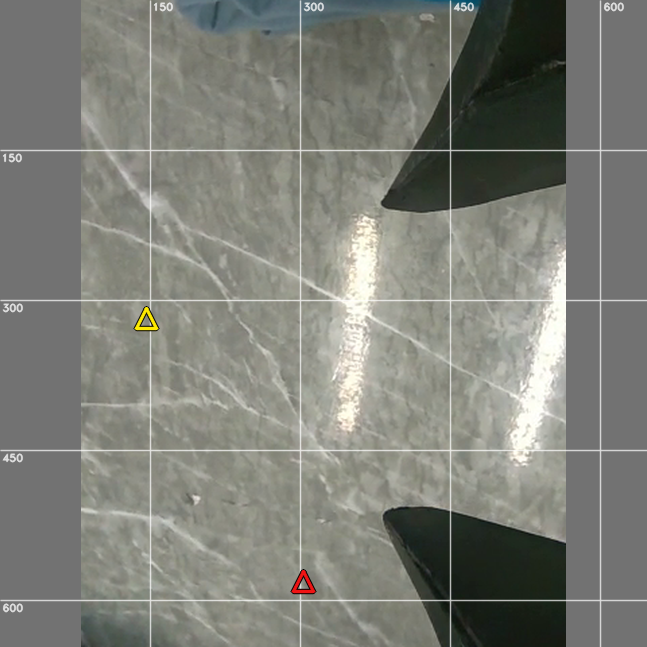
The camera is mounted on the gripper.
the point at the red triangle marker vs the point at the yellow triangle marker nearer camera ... The point at the yellow triangle marker.
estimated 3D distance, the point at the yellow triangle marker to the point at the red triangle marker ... 254 mm.
